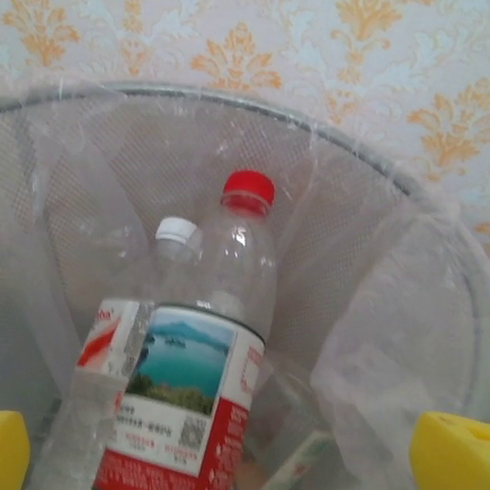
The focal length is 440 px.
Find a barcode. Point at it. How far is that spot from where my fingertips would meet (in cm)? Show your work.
Where the fingertips would meet: pixel (220, 432), depth: about 9.3 cm
Barcode: pixel (195, 427), depth: about 19.0 cm
Forward = object depth - fingertip depth = 19.0 - 9.3 = 9.7 cm
Right of the fingertips: about -1.0 cm
Down from the fingertips: about 3.4 cm
Straight-line distance = sqrt(forward^2 + right^2 + down^2) = sqrt(9.7^2 + (-1.0)^2 + 3.4^2) = 10.3 cm
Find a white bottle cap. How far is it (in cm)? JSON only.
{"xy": [177, 230], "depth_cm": 29.1}
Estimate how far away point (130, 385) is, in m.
0.207
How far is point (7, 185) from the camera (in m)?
0.236
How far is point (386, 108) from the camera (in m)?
0.269
